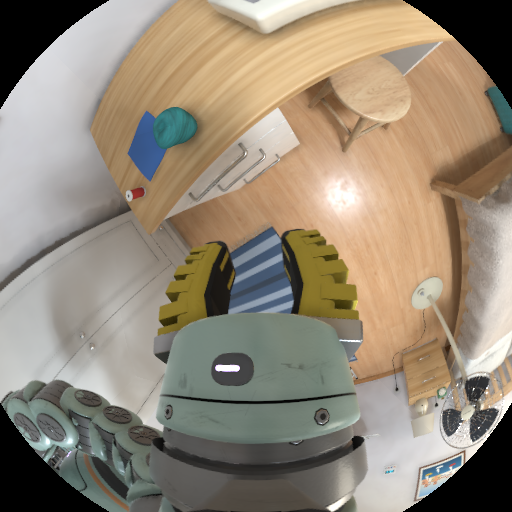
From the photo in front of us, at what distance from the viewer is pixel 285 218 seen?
3.461 feet

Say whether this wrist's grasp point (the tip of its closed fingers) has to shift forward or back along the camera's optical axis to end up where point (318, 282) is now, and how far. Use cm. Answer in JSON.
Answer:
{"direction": "back", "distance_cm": 4.6}

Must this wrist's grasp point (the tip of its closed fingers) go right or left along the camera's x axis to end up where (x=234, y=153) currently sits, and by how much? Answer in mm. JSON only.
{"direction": "left", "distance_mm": 56}

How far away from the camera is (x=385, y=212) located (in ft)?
2.723

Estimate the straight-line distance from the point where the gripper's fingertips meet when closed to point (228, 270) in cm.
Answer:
2.0

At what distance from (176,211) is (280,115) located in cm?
41.6

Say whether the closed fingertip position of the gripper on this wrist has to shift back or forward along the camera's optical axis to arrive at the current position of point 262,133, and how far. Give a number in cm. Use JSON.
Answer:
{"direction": "forward", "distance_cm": 25.6}

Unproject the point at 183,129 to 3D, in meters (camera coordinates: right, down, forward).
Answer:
(-0.122, -0.212, 0.228)

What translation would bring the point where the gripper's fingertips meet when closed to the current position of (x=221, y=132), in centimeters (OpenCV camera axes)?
(-6.2, -22.3, 13.9)

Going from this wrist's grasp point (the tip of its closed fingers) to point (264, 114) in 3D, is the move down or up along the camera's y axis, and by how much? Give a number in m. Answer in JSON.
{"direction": "up", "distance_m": 0.245}

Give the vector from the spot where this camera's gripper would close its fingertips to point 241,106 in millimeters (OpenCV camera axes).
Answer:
(-25, -257, 107)

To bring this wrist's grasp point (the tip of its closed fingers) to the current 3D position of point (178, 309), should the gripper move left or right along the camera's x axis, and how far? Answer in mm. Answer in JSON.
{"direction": "left", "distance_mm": 35}

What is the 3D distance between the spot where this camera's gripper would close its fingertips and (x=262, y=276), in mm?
1200

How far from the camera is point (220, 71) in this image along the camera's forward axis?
7.59 inches

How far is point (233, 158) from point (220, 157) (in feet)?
0.256

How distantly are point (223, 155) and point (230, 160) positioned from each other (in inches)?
2.80

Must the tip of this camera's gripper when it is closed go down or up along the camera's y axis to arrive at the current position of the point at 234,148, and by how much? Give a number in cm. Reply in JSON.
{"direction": "up", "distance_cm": 26.0}

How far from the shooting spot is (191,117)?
0.755 ft

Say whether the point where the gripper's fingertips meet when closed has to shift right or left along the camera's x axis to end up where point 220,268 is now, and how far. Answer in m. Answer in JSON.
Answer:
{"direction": "left", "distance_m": 0.022}

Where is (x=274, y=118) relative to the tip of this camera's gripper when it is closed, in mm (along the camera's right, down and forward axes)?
(41, -317, 200)
